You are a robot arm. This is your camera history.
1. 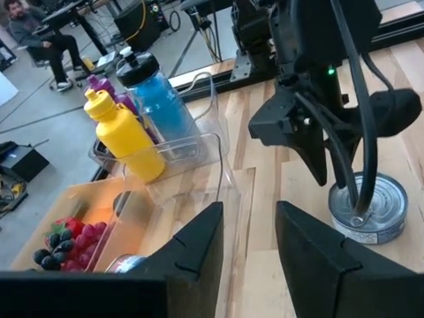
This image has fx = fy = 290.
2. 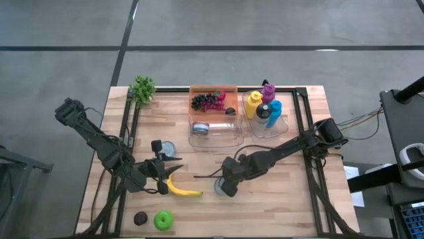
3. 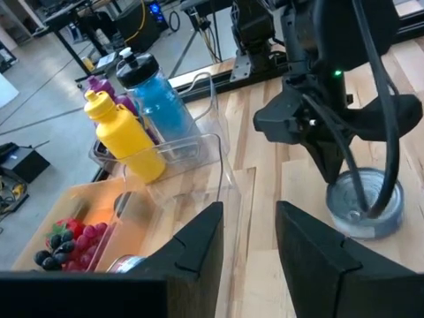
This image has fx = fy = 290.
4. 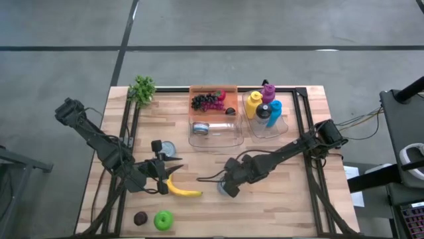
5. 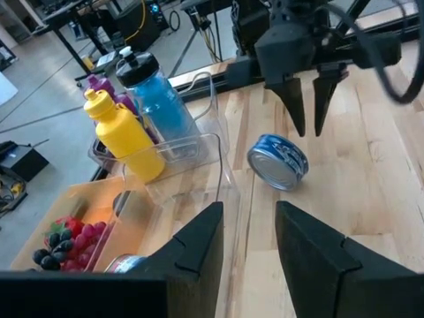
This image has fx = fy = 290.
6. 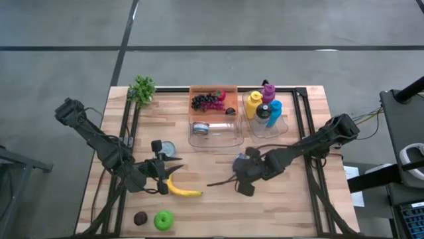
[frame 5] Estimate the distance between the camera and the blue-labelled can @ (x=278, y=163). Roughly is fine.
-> 0.4 meters
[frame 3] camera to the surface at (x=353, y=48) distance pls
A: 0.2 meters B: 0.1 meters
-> A
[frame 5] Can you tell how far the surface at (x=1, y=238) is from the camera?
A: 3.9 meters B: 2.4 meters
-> B
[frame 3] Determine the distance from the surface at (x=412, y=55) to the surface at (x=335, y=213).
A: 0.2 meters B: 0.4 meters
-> B
